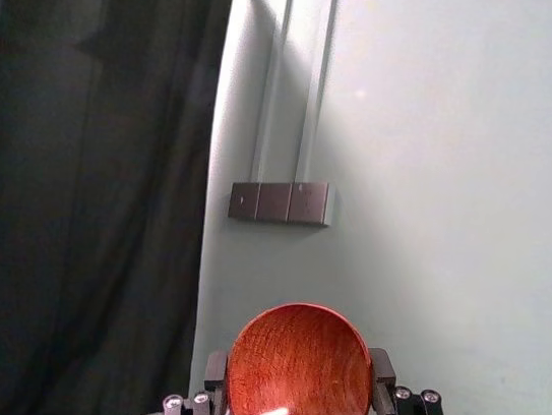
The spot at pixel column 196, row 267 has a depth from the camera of 94 centimeters.
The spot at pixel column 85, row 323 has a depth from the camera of 85 centimeters.
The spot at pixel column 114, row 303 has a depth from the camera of 89 centimeters.
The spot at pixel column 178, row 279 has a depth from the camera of 94 centimeters.
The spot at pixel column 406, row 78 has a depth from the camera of 82 centimeters.
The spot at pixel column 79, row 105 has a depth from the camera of 83 centimeters.
